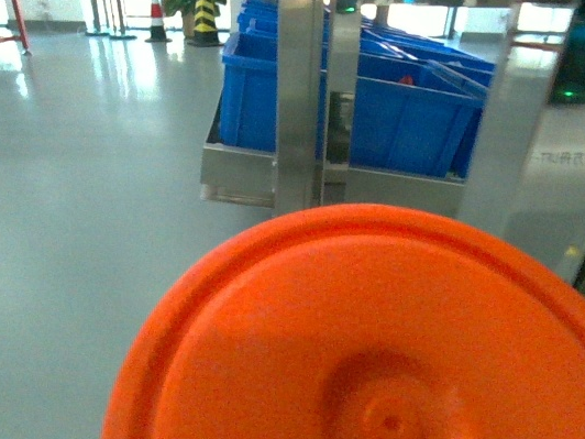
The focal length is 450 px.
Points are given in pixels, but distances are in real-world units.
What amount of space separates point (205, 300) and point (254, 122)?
29.72 inches

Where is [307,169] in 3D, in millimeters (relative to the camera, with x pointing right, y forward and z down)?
(24, 748, -83)

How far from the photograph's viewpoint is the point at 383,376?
0.249 ft

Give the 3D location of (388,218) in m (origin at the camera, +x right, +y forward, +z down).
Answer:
(0.018, 0.084, 0.000)

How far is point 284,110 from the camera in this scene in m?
0.700

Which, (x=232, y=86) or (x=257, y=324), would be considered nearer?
(x=257, y=324)

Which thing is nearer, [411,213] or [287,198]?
[411,213]

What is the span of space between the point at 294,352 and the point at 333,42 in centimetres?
60.3

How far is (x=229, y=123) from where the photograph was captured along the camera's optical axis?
815mm

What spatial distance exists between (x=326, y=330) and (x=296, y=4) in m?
0.640

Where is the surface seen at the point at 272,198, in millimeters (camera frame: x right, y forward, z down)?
(-39, 830, -39)

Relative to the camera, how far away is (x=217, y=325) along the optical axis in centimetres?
7.7

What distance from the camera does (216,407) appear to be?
0.233 feet

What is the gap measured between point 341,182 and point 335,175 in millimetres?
16

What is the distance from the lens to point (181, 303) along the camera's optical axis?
0.262 feet

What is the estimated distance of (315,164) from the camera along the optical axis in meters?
0.759

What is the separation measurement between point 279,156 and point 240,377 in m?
0.674

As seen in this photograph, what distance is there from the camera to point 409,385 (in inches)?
2.98

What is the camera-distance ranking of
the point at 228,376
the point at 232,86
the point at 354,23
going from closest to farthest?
the point at 228,376
the point at 354,23
the point at 232,86

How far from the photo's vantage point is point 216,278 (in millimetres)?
82

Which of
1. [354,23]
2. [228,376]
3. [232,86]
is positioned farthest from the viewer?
[232,86]

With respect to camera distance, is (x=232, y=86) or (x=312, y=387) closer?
(x=312, y=387)
